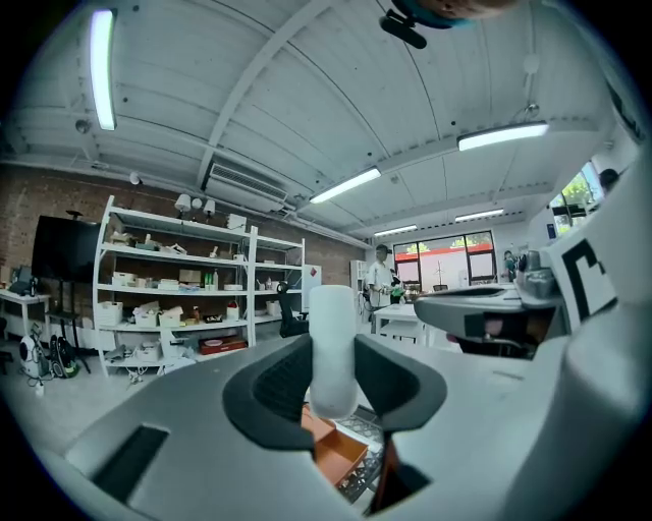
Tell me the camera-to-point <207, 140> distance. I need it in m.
1.35 metres

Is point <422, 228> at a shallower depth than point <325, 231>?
no

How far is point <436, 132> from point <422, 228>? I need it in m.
3.75 metres

